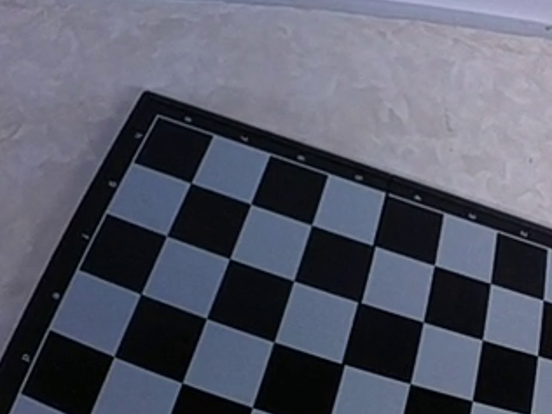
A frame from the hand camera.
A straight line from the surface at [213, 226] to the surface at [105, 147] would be eight centimetres long.
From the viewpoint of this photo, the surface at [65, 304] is twenty-seven centimetres away.
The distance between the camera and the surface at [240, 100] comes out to thirty-six centimetres.
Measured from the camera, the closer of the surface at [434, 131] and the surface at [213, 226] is the surface at [213, 226].
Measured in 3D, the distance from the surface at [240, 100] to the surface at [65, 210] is twelve centimetres.
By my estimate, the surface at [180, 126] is thirty-two centimetres from the camera.
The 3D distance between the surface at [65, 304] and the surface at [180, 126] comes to eleven centimetres.
